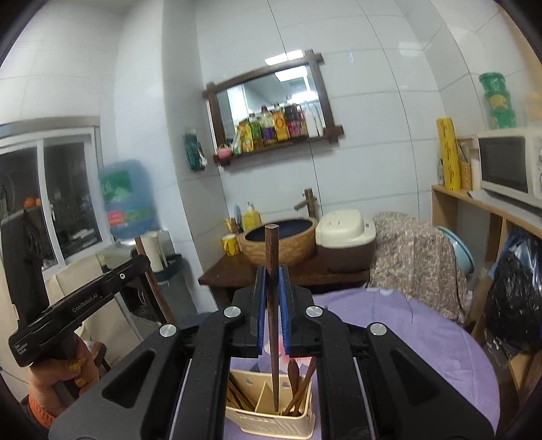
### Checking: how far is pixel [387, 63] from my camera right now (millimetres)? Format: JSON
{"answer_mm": 808}

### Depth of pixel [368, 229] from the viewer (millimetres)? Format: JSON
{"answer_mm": 718}

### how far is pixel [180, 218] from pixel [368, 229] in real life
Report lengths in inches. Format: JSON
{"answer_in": 33.4}

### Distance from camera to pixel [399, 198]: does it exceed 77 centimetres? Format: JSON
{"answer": true}

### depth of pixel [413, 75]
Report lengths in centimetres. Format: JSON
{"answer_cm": 77.8}

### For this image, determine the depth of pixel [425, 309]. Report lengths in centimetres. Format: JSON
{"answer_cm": 39.9}

